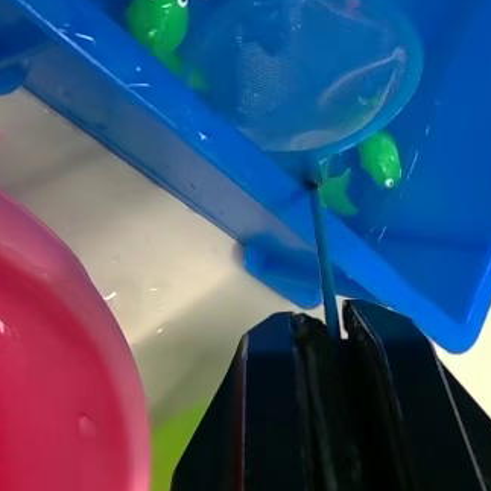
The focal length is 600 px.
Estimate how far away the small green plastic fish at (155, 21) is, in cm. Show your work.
Actual size ≈ 1.9 cm
Edges: (124, 16), (186, 26)
Apparent size = sqrt((186 - 124)^2 + (26 - 16)^2) = 63 px
Distance from the camera = focal length * actual size / apparent size = 600 * 1.9 / 63 = 18.1 cm
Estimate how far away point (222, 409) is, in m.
0.067
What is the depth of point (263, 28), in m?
0.175
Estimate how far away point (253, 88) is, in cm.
17.2
